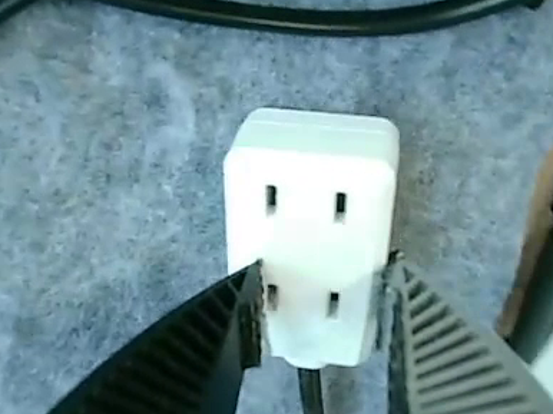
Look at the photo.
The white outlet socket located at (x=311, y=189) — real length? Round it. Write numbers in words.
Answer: Two inches.
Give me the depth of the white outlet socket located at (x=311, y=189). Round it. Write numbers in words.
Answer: Five inches.
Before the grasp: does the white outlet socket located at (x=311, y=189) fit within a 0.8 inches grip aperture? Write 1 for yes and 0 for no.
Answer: 0
